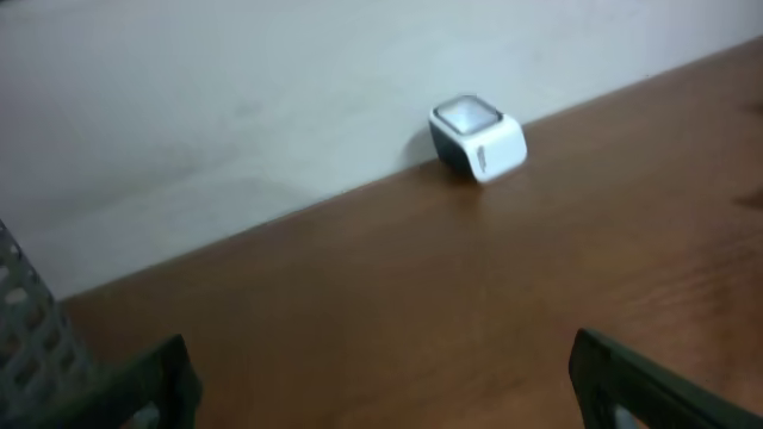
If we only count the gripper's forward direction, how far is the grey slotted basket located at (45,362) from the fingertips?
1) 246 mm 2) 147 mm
2
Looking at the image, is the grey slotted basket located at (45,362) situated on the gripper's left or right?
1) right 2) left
2
